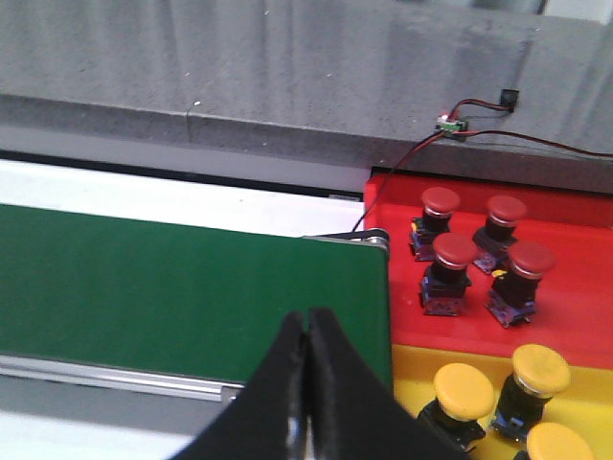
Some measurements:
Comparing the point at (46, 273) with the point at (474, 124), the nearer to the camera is the point at (46, 273).
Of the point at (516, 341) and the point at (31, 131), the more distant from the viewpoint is the point at (31, 131).
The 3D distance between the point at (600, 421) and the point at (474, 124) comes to 33.4cm.
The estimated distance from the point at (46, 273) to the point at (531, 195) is 50.3cm.
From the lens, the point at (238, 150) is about 55.9cm away.
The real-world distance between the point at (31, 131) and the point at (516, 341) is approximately 58.6cm.
